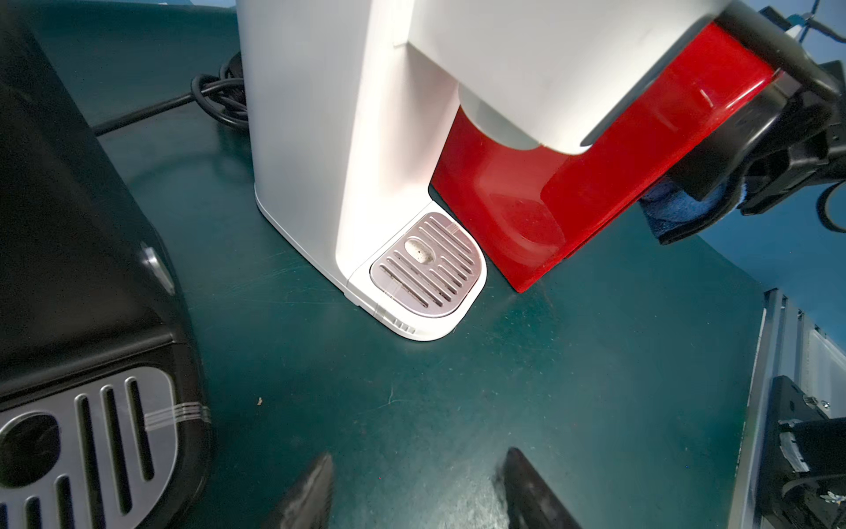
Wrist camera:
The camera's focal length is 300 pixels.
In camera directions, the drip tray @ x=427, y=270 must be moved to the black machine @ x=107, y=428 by 149 mm to the left, 67 mm down and 93 mm back.
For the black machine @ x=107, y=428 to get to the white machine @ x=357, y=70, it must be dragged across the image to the right.
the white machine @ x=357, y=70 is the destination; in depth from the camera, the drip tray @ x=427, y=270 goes closer
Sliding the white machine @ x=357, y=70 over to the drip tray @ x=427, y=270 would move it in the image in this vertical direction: down.
